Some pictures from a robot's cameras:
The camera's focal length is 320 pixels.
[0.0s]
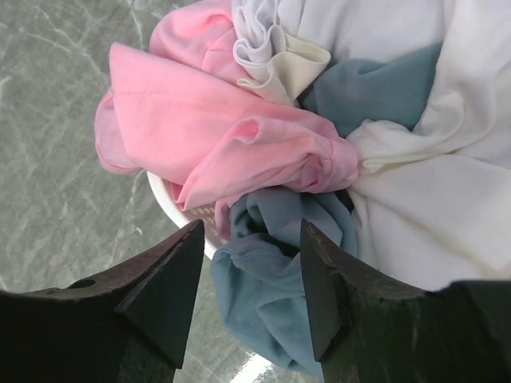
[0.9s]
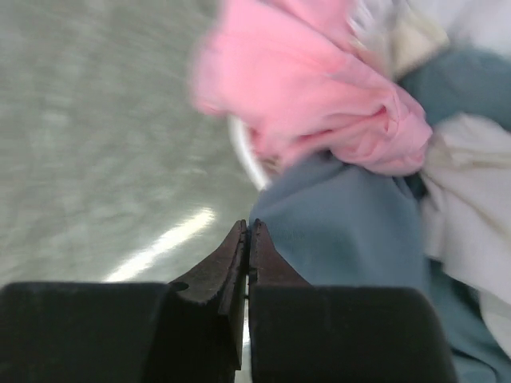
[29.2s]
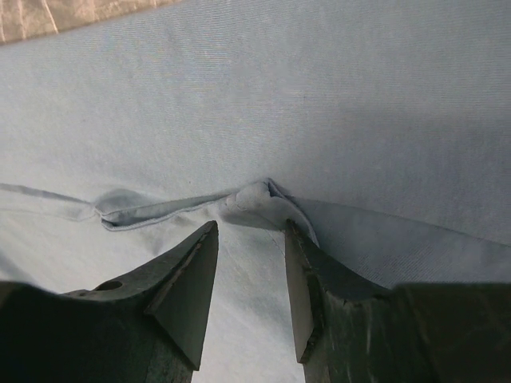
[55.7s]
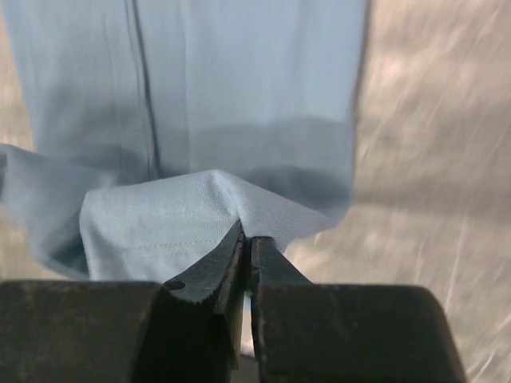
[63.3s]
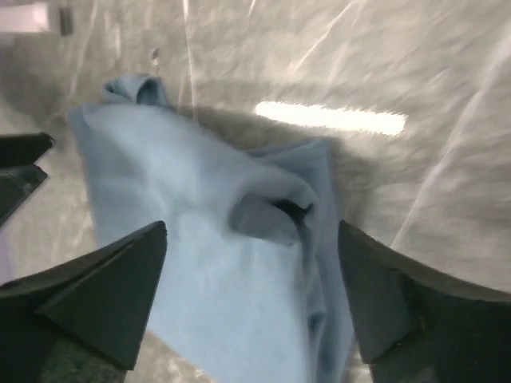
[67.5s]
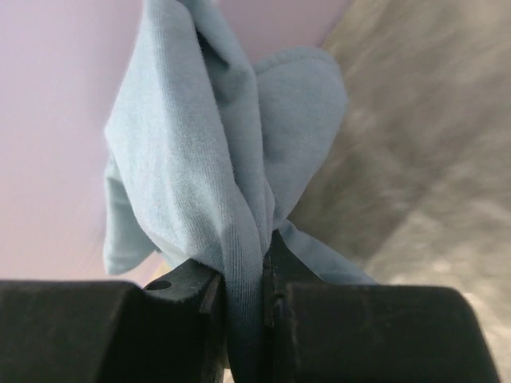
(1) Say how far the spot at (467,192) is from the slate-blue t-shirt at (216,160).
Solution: 0.176 m.
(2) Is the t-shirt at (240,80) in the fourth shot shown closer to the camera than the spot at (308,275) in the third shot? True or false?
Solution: False.
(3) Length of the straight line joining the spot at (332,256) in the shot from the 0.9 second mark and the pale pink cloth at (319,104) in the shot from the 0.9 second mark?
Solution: 0.094 m.
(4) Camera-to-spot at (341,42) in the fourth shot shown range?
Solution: 0.188 m.
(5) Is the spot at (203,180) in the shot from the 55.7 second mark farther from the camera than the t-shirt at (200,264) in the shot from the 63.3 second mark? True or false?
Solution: False.
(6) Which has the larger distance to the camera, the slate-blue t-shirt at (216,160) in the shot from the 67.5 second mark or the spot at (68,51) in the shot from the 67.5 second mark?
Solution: The spot at (68,51) in the shot from the 67.5 second mark.
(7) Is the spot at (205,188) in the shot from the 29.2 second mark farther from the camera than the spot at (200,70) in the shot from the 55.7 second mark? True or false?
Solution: False.
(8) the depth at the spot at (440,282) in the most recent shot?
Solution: 0.211 m.
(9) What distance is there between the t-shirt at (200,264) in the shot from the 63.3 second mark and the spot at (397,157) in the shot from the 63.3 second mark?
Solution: 0.163 m.
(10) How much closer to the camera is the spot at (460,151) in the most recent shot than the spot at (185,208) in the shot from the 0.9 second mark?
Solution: 0.131 m.
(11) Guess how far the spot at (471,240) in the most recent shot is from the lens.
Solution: 0.201 m.
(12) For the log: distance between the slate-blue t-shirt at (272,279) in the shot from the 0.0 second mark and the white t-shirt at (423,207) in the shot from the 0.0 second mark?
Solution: 0.097 m.
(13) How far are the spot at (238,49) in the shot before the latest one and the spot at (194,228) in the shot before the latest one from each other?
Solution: 0.134 m.
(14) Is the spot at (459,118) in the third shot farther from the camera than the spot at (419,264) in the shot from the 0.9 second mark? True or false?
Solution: False.
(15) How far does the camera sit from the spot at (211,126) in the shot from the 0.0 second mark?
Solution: 0.201 m.
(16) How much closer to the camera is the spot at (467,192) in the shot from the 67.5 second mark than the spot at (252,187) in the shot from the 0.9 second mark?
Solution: 0.124 m.
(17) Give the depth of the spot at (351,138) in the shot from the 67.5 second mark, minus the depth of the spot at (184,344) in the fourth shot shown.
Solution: 0.197 m.
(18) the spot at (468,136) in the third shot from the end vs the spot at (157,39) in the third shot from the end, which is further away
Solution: The spot at (157,39) in the third shot from the end.
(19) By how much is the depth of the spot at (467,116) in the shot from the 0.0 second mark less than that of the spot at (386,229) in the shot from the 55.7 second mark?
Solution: 0.041 m.
